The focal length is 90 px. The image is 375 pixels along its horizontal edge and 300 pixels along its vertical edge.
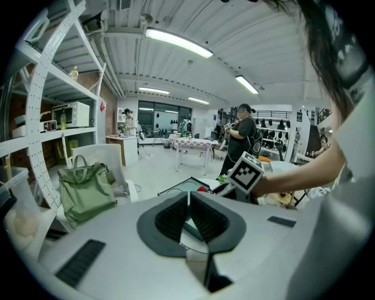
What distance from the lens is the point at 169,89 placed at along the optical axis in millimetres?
3365

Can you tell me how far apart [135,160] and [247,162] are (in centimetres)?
269.2

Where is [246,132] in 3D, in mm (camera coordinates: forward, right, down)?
(930, 702, -192)

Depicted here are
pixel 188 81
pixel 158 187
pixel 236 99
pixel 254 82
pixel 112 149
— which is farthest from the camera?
pixel 236 99

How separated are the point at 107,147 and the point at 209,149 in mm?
1671

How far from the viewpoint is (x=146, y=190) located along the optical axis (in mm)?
1326

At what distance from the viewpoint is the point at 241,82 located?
5.860 feet

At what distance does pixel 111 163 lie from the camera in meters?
0.589

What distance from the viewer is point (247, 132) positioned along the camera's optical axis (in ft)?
3.057

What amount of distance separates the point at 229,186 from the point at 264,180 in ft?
0.308

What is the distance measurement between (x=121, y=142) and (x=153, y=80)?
7.871 feet

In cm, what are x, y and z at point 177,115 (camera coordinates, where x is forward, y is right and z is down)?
(450.9, -54.8, -173.2)

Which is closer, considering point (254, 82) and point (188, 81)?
point (254, 82)

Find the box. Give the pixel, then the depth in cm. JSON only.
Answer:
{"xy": [182, 188], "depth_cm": 42.8}

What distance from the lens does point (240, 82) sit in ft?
7.612

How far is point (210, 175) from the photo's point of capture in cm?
206.5

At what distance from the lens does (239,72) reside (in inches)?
69.80

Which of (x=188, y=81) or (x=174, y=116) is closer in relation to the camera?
(x=188, y=81)
